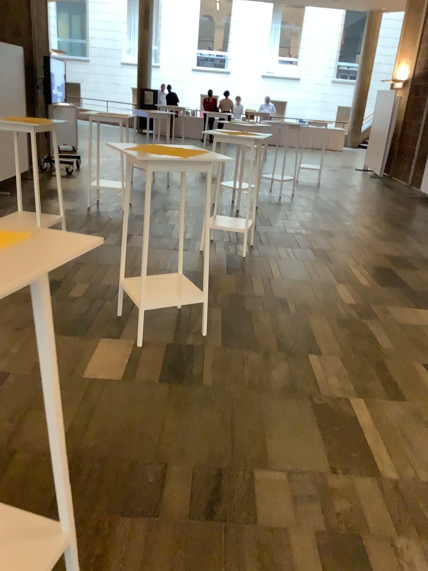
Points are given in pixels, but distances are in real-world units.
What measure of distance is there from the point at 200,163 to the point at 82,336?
1370mm

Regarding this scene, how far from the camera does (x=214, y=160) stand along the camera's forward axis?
2.67 meters

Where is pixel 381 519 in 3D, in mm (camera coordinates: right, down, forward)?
(667, 946, 1904)

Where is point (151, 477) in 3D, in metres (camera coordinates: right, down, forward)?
(-0.27, 0.82, 2.02)

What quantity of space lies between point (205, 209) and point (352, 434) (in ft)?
5.20

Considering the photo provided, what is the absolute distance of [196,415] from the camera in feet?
7.99

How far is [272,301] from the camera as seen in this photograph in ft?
12.7

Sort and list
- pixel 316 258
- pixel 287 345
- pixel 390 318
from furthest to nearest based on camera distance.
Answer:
pixel 316 258 > pixel 390 318 > pixel 287 345

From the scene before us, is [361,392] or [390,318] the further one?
[390,318]

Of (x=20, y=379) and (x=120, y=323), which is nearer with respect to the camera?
(x=20, y=379)

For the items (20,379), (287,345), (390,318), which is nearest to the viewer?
(20,379)

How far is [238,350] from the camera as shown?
10.1 ft

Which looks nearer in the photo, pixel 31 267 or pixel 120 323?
pixel 31 267

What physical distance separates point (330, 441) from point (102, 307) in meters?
1.95

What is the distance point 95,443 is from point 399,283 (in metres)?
3.34

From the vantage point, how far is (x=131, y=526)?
1.78 metres

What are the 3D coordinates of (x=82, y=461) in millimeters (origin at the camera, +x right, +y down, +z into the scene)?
(-576, 774, 2064)

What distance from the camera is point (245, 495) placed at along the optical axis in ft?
6.46

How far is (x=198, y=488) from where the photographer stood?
78.0 inches

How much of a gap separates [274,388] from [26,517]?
1.57 metres

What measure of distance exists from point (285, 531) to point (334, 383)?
3.73 ft

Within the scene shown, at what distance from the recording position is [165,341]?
10.2 ft

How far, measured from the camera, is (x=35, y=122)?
161 inches
